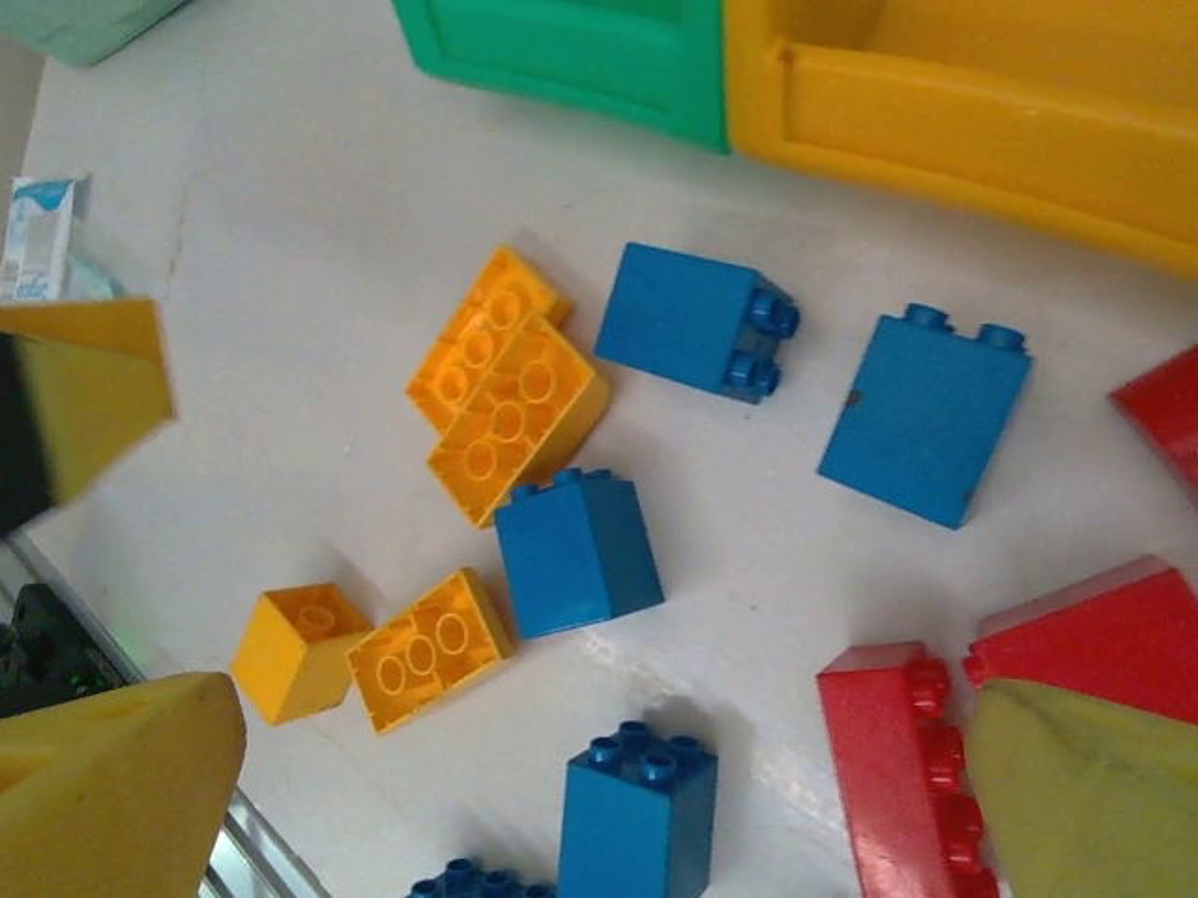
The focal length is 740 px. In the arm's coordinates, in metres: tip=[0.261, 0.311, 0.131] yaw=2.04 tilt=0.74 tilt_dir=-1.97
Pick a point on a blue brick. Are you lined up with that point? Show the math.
Blue brick: at (933, 393)
Where the gripper would land if lowered vertically: (829, 603)
Offset right in the image ≈ 0.030 m
Offset up in the image ≈ 0.050 m
Image right, in the arm's axes = (cos(yaw), sin(yaw)) = (cos(2.04), sin(2.04)) = (-0.452, 0.892)
Image up, in the arm's axes = (-sin(yaw), cos(yaw)) = (-0.892, -0.452)
Move = offset right · image right + offset up · image up = 0.030 · (-0.452, 0.892) + 0.050 · (-0.892, -0.452) = (-0.058, 0.004) m
Target = tip + move = (0.261, 0.311) + (-0.058, 0.004) = (0.203, 0.315) m
Distance to move = √((-0.058)² + 0.004²) = 0.058 m
Lined up (within 0.02 m)? 0.058 ≥ 0.02, so no
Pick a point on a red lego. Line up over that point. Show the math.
Red lego: at (884, 693)
Where the gripper would land if lowered vertically: (829, 603)
Offset right in the image ≈ 0.019 m
Offset up in the image ≈ -0.014 m
Image right, in the arm's axes = (cos(yaw), sin(yaw)) = (cos(2.04), sin(2.04)) = (-0.452, 0.892)
Image up, in the arm's axes = (-sin(yaw), cos(yaw)) = (-0.892, -0.452)
Move = offset right · image right + offset up · image up = 0.019 · (-0.452, 0.892) + (-0.014) · (-0.892, -0.452) = (0.004, 0.023) m
Target = tip + move = (0.261, 0.311) + (0.004, 0.023) = (0.265, 0.334) m
Distance to move = √(0.004² + 0.023²) = 0.023 m
Lined up to begin with (within 0.02 m)? 0.023 ≥ 0.02, so no
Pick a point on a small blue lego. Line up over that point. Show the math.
Small blue lego: at (575, 550)
Where the gripper would land if lowered vertically: (829, 603)
Offset right in the image ≈ -0.060 m
Offset up in the image ≈ 0.014 m
Image right, in the arm's axes = (cos(yaw), sin(yaw)) = (cos(2.04), sin(2.04)) = (-0.452, 0.892)
Image up, in the arm's axes = (-sin(yaw), cos(yaw)) = (-0.892, -0.452)
Move = offset right · image right + offset up · image up = -0.060 · (-0.452, 0.892) + 0.014 · (-0.892, -0.452) = (0.015, -0.060) m
Target = tip + move = (0.261, 0.311) + (0.015, -0.060) = (0.276, 0.251) m
Distance to move = √(0.015² + (-0.060)²) = 0.062 m
Lined up to begin with (within 0.02 m)? 0.062 ≥ 0.02, so no
